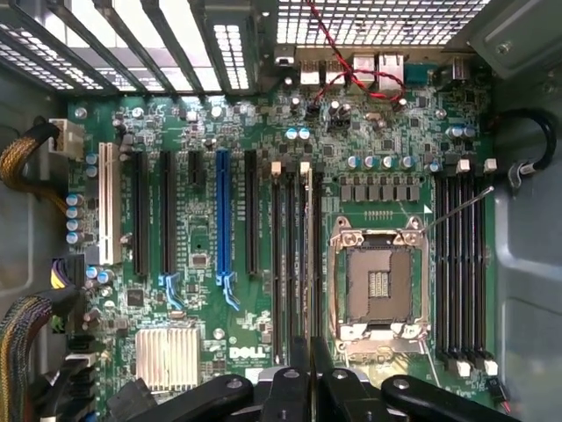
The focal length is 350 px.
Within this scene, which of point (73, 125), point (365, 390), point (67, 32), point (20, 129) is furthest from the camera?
point (73, 125)

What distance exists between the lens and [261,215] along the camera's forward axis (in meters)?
0.260

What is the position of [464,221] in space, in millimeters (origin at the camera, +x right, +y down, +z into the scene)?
(139, 5, 260)

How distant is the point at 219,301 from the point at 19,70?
0.647 feet

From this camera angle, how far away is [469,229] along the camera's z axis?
26.1 cm

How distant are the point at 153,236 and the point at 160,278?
0.109 ft

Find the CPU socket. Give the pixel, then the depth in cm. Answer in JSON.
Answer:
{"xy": [380, 281], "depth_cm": 26.3}

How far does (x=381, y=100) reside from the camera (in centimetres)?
26.2

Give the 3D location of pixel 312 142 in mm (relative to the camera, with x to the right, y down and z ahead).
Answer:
(24, -55, 262)

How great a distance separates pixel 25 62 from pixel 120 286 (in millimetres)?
156

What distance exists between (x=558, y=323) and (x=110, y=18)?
0.983ft

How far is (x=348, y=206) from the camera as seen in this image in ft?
0.860

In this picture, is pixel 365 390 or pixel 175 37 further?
pixel 175 37

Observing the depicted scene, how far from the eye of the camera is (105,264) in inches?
9.58

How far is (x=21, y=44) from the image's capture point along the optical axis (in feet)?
0.589

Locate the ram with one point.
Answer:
(307, 237)

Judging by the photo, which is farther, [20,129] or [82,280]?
[82,280]

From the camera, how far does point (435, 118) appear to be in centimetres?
26.5

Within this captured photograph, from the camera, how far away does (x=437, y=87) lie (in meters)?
0.262
